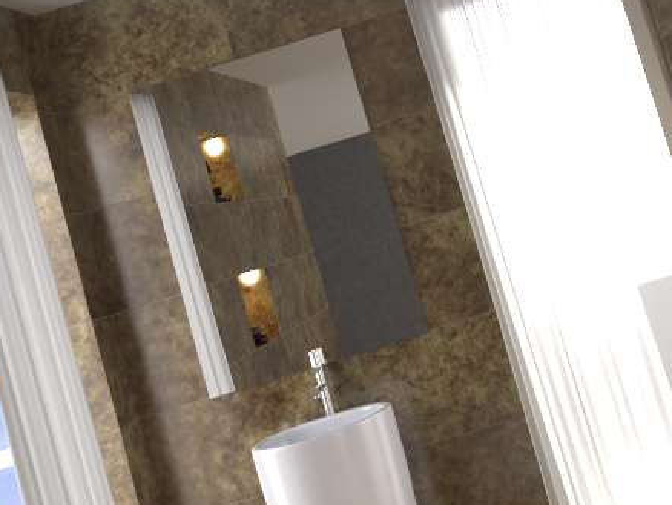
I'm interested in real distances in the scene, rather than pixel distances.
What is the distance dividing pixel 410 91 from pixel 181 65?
2.63ft

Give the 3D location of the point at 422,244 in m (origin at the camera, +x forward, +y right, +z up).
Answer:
(4.55, 0.29, 0.03)

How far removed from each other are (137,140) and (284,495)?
1.31m

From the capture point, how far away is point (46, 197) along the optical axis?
454cm

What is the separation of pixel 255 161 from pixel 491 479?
1.32m

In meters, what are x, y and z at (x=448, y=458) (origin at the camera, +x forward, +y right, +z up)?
(4.58, 0.38, -0.67)

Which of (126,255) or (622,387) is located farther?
(126,255)

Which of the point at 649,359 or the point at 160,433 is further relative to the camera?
the point at 160,433

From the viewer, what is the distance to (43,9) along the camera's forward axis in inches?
184

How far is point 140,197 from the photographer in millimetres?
4699

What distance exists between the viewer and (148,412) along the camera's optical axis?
4733mm

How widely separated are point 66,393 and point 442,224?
4.28 feet

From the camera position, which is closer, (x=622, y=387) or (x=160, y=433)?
(x=622, y=387)

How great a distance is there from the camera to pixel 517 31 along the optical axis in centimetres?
445

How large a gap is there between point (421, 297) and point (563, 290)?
0.48 meters

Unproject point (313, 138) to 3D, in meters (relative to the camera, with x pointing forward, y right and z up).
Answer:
(4.58, -0.08, 0.39)

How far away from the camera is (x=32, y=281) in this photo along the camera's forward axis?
4.04 metres

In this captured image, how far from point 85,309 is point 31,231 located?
492 millimetres

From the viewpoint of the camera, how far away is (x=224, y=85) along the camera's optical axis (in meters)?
4.62

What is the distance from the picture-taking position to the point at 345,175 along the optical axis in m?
4.57

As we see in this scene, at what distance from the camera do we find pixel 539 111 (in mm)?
4431
